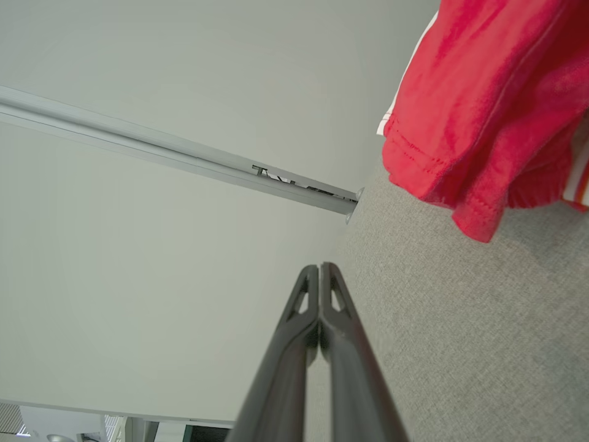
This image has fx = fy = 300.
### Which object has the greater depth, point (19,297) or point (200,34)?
Point (19,297)

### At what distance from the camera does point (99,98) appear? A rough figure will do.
58 cm

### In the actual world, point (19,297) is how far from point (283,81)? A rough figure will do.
74 cm

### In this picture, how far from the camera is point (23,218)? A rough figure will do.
62 cm

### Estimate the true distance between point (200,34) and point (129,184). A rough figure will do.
31 cm

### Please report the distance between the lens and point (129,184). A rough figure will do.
62 cm

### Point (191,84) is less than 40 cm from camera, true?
No

